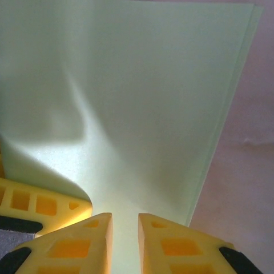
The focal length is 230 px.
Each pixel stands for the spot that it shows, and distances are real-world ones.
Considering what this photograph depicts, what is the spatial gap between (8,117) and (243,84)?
8.5cm

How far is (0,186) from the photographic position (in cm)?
9.1

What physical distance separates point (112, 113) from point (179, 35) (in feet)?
0.12

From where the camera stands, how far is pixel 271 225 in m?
0.07

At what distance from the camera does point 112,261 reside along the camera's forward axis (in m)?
0.13

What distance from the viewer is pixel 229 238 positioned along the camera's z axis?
7.7 centimetres

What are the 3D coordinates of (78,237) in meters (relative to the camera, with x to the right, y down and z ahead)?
(-0.018, 0.032, 0.069)

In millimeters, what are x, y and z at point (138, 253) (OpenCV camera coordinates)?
(1, 59, 111)

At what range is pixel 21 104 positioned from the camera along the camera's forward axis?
87 millimetres

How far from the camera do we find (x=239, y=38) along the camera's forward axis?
6.2cm

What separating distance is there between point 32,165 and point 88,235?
1.78 inches

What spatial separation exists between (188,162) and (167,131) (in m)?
0.01

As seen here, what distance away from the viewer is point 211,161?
7.5 centimetres

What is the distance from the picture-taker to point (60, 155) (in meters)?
0.10

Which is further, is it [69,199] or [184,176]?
[69,199]

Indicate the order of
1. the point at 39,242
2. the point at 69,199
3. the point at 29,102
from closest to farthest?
1. the point at 39,242
2. the point at 29,102
3. the point at 69,199

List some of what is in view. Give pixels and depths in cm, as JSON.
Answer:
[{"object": "paper", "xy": [130, 97], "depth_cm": 8.6}]

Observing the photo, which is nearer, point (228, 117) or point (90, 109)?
point (228, 117)
